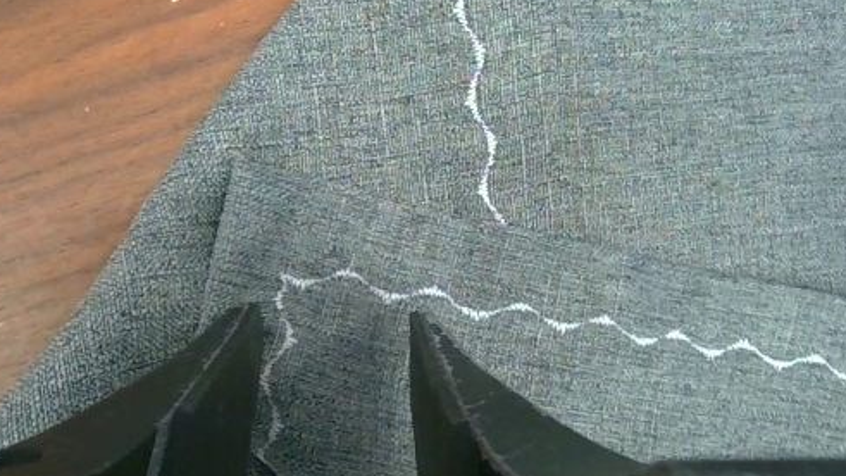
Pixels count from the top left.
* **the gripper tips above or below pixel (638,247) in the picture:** Below.
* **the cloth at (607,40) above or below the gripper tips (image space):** Above.
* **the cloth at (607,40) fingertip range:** 11.1 centimetres.
